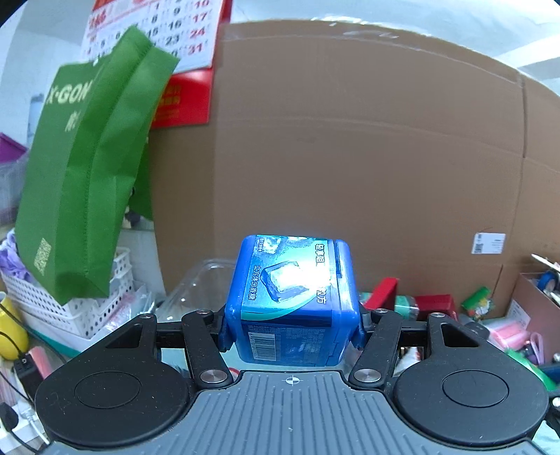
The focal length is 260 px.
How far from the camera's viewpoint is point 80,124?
19.7 cm

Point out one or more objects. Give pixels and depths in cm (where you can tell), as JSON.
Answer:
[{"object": "clear tub", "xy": [196, 284]}, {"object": "blue box", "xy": [292, 301], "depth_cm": 10.0}, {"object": "calendar", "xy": [175, 35], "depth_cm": 30.6}, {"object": "green bag", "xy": [88, 175], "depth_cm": 23.7}, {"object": "large cardboard wall", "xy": [368, 158], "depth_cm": 35.7}, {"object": "white basket", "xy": [88, 315], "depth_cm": 31.7}]

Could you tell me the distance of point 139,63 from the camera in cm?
23.7

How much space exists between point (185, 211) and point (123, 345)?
361 millimetres

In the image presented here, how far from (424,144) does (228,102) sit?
299 mm

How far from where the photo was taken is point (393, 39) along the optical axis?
293 mm

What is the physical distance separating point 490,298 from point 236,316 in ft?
1.732

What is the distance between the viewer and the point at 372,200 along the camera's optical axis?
37.6 centimetres

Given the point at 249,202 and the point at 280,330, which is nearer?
the point at 280,330

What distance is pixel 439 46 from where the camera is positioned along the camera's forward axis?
285 millimetres

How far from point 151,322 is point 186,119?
0.358m

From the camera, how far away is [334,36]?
11.88 inches

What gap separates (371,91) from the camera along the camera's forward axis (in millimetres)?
325

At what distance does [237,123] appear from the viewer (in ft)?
1.165

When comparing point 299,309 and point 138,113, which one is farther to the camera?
point 138,113

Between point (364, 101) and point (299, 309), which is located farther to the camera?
point (364, 101)

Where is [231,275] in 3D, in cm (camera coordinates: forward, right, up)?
(40.1, -9.3, -6.0)

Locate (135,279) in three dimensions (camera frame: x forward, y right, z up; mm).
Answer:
(469, -320, -86)
